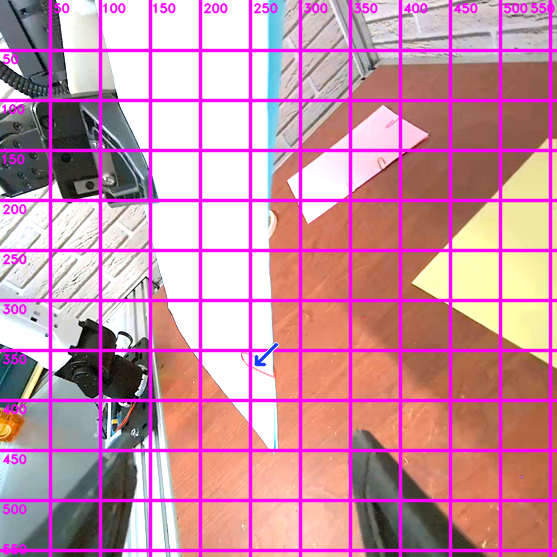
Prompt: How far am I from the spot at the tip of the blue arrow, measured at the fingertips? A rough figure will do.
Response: That's about 5 cm.

